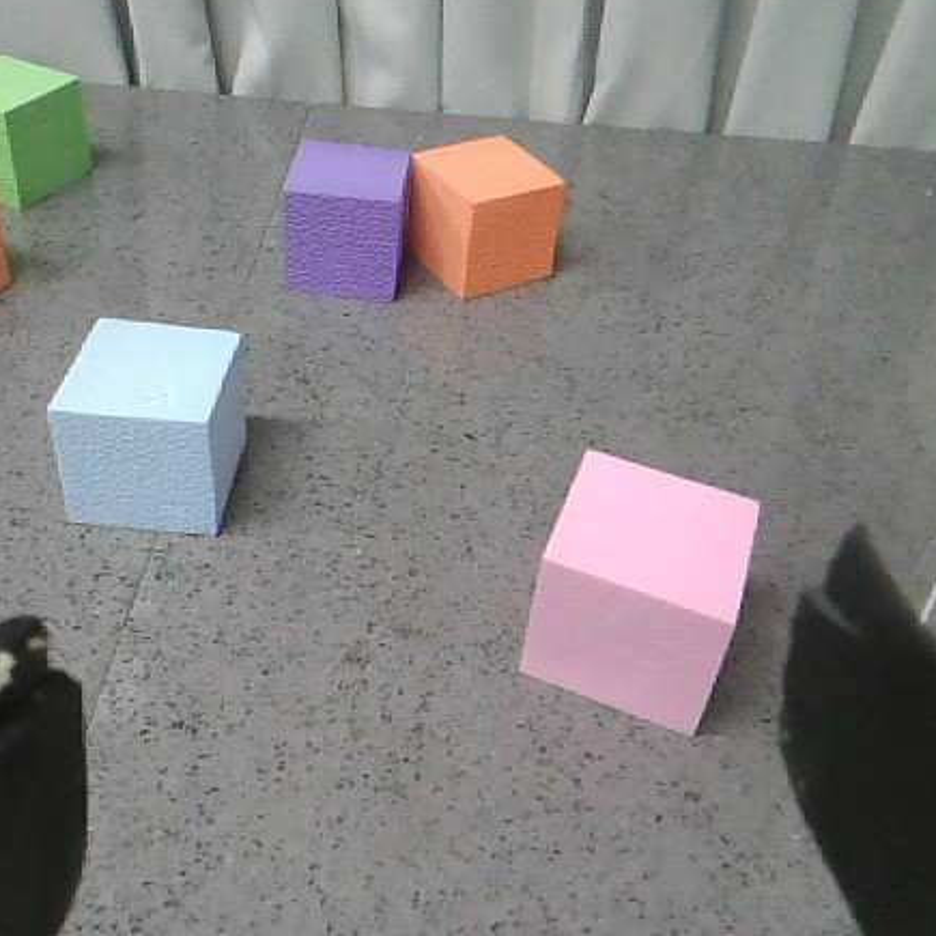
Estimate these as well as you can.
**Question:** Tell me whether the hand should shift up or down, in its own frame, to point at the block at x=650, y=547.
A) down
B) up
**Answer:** A)

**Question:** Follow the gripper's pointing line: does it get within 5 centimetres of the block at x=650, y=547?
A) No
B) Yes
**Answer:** A)

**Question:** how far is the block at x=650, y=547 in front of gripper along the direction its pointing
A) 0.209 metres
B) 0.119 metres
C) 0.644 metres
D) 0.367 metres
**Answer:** A)

